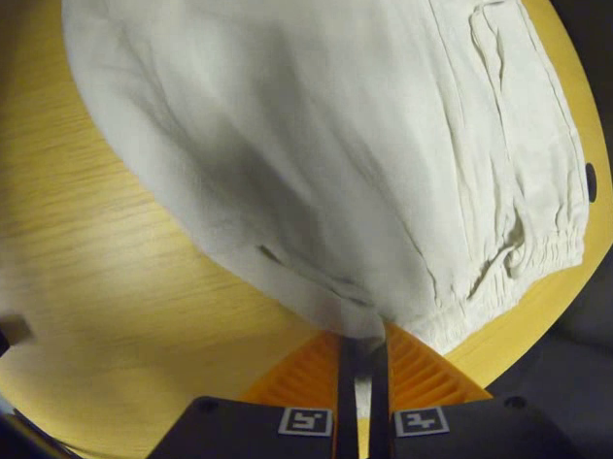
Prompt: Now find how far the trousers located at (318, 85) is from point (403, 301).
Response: 125 millimeters

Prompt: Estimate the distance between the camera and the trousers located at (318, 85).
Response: 122 millimeters

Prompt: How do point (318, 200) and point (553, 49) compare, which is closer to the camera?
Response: point (318, 200)

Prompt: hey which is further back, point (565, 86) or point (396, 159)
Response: point (565, 86)

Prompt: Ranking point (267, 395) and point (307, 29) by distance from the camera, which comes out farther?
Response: point (307, 29)

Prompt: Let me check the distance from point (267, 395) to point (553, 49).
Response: 460 millimeters

